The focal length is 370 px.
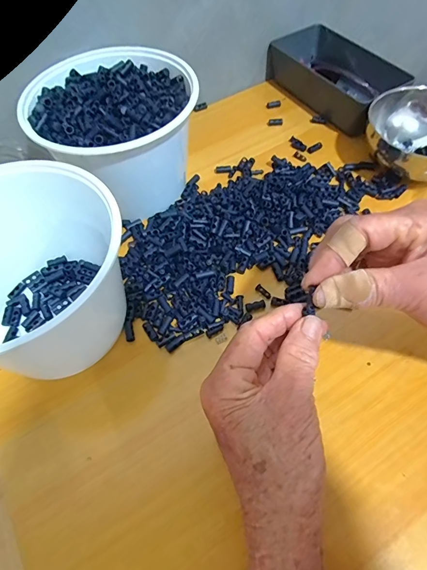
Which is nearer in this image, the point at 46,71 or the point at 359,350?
the point at 359,350

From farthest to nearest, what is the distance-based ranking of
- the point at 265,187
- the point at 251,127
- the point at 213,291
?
1. the point at 251,127
2. the point at 265,187
3. the point at 213,291

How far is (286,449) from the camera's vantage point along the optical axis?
0.608ft

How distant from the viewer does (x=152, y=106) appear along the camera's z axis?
34.8cm

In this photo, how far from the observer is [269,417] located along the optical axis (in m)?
0.195

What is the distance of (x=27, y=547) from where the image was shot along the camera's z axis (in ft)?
0.812

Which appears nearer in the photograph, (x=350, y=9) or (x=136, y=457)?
(x=136, y=457)

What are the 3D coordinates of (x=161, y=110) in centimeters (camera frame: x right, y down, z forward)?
(-4.9, -16.5, 34.7)

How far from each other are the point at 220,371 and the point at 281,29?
1.617ft

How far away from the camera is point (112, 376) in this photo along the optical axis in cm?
31.8

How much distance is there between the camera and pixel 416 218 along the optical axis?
8.33 inches

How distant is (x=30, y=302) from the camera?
1.152 ft

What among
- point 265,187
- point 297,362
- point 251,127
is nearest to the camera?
point 297,362

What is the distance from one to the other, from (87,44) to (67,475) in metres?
0.420

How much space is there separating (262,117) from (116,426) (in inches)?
16.62

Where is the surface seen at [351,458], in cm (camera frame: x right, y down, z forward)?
(10.4, 13.0, 27.5)

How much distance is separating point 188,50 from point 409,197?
31.5 centimetres

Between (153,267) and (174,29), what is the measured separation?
281 millimetres

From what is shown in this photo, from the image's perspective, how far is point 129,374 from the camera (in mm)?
318

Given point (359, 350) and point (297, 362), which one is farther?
point (359, 350)

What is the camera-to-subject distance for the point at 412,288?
20.4 cm

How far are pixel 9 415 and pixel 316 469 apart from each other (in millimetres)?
248

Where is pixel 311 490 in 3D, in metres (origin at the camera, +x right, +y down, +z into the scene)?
(0.049, 0.103, 0.183)
